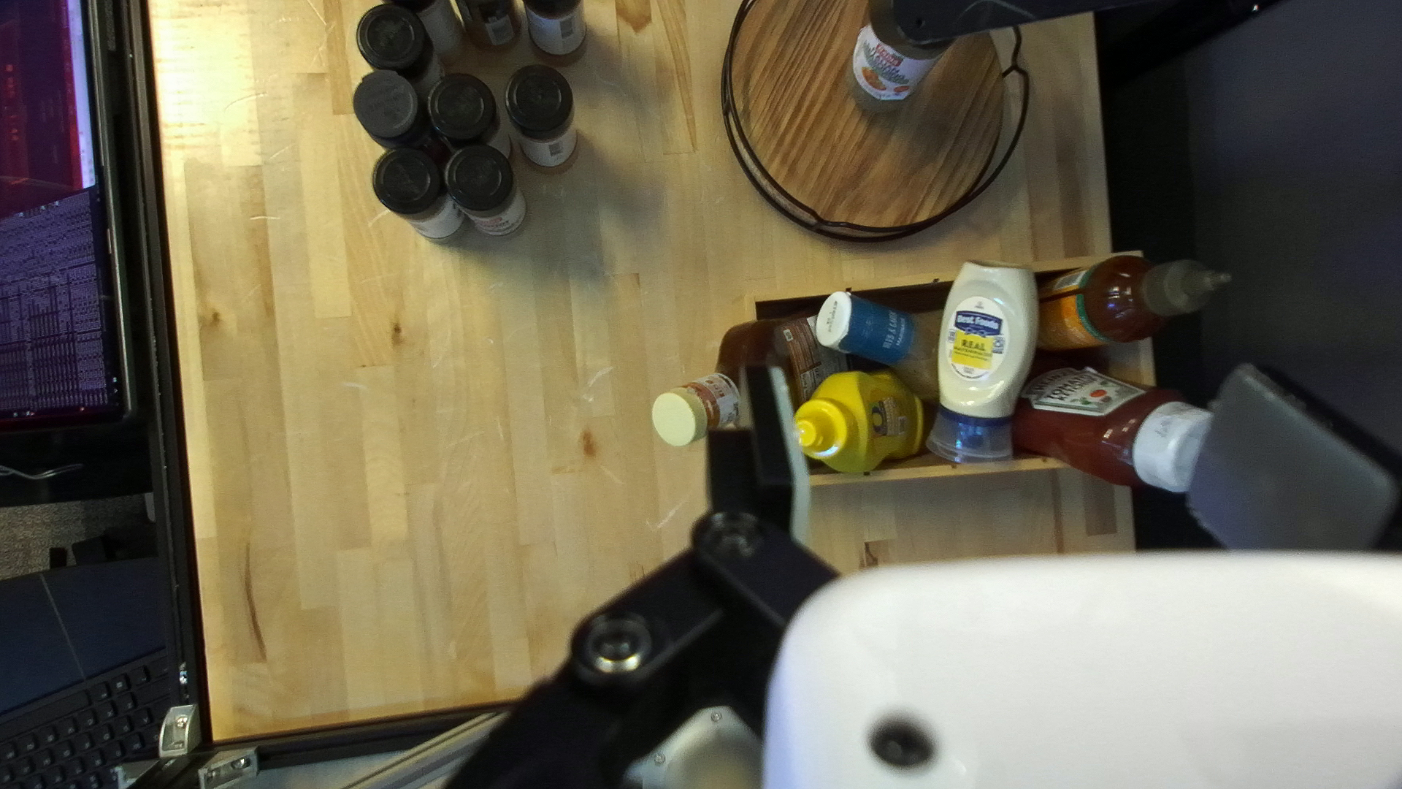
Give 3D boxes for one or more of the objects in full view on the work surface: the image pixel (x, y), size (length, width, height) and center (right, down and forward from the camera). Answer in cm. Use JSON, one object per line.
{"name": "spice jar with black lid", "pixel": [480, 180], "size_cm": [4.4, 4.1, 11.0], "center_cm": [-15.1, -14.1, 55.1]}
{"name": "spice jar with black lid", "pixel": [538, 99], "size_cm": [4.3, 4.2, 11.0], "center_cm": [-11.3, -19.5, 55.5]}

